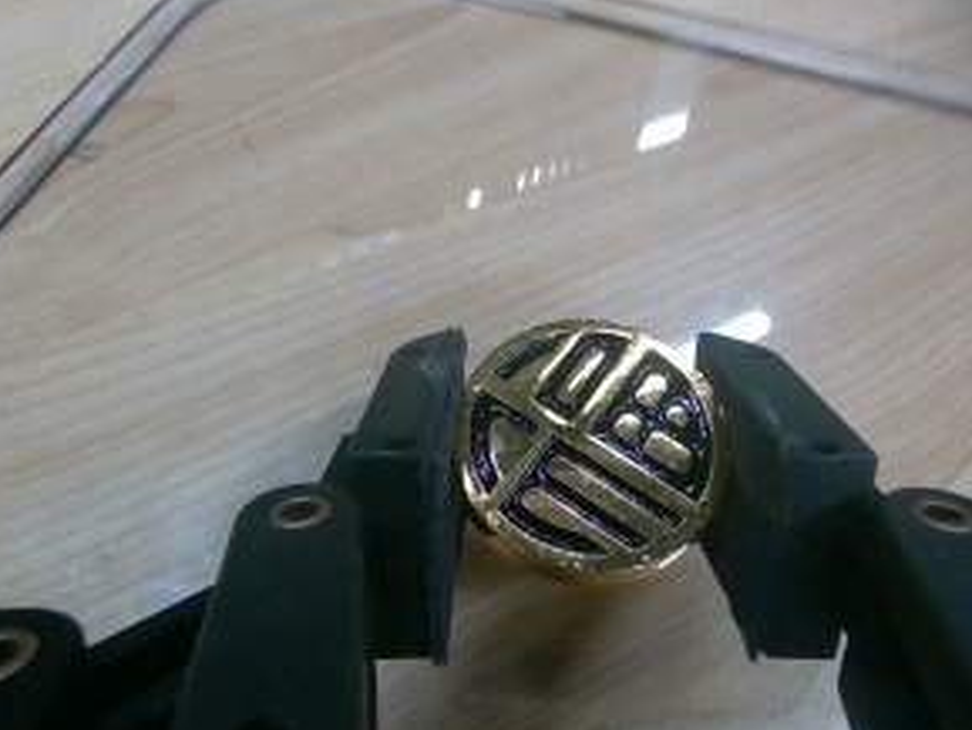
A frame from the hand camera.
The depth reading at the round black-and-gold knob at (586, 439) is 3 inches.
